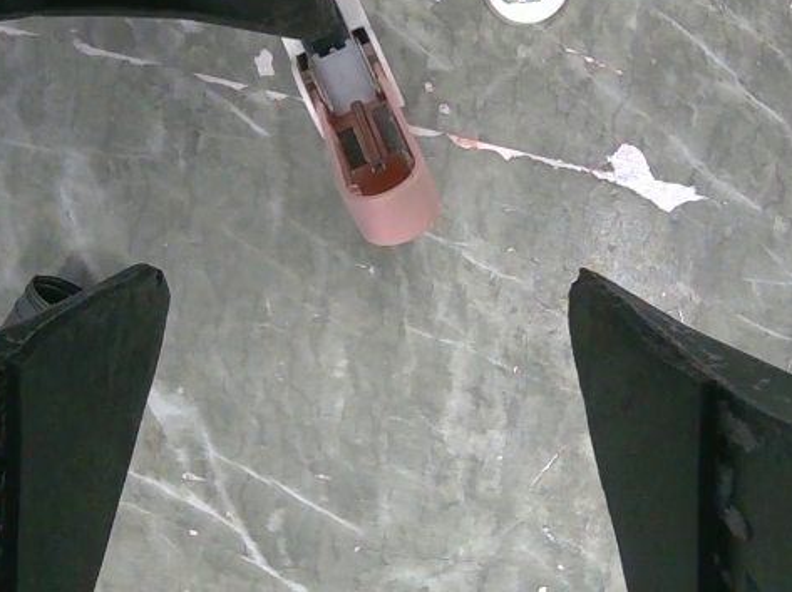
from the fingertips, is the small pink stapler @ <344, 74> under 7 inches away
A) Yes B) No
A
